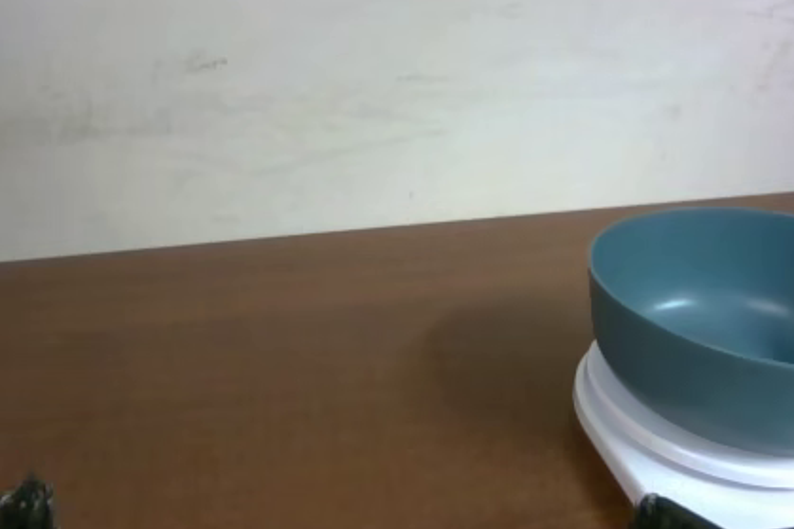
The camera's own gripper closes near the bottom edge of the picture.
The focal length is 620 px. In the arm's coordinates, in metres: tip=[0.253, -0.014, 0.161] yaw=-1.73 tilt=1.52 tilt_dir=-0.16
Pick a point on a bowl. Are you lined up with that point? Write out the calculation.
Bowl: at (775, 313)
Where the gripper would land, going straight down: below the image
Offset right in the image ≈ 0.246 m
Offset up in the image ≈ 0.247 m
Image right, in the arm's axes = (cos(yaw), sin(yaw)) = (cos(-1.73), sin(-1.73)) = (-0.159, -0.987)
Image up, in the arm's axes = (-sin(yaw), cos(yaw)) = (0.987, -0.159)
Move = offset right × image right + offset up × image up = 0.246 × (-0.159, -0.987) + 0.247 × (0.987, -0.159) = (0.205, -0.282) m
Goal = tip + move = (0.253, -0.014) + (0.205, -0.282) = (0.458, -0.296) m
Distance to move = √(0.205² + (-0.282)²) = 0.349 m
Lined up (within 0.02 m)? 0.349 ≥ 0.02, so no
